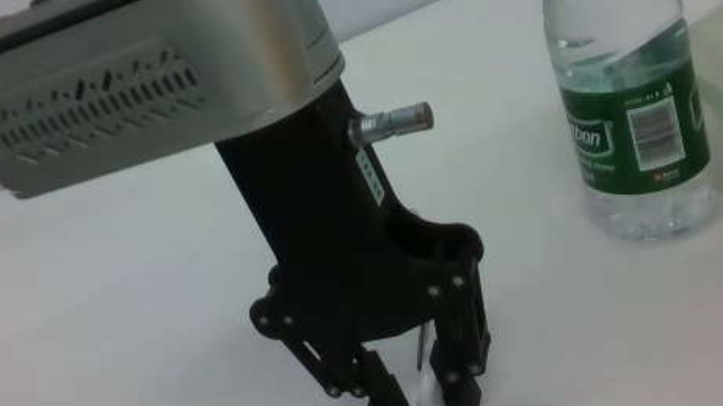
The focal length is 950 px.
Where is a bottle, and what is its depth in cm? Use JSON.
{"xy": [631, 93], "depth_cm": 40.3}
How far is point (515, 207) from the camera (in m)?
0.519
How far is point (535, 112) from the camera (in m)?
0.621
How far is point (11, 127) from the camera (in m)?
0.272
